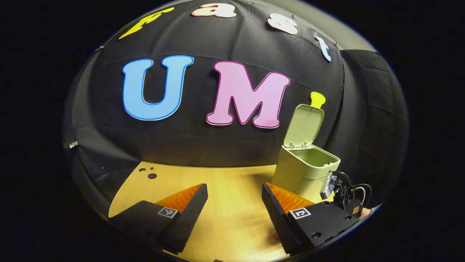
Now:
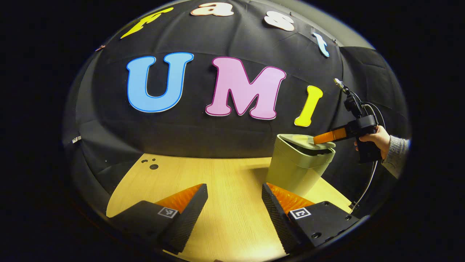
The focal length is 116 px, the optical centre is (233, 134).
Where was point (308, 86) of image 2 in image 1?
[312, 93]
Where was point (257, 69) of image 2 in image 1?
[260, 74]
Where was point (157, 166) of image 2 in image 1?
[155, 175]
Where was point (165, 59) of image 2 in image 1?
[163, 62]
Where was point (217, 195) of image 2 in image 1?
[220, 207]
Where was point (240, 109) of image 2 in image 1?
[242, 118]
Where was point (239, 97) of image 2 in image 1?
[241, 105]
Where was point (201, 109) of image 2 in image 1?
[201, 117]
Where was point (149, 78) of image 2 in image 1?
[145, 83]
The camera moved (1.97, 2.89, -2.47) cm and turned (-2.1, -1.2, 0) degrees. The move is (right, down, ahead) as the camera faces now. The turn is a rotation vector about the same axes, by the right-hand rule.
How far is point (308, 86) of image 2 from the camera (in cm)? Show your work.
Same point in image 1: (312, 93)
Lens distortion: too large to triangulate
Depth by eye ~ 52.4 cm
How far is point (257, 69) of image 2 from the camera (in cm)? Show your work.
Same point in image 1: (260, 74)
Lens distortion: too large to triangulate
Depth by eye ~ 43.7 cm
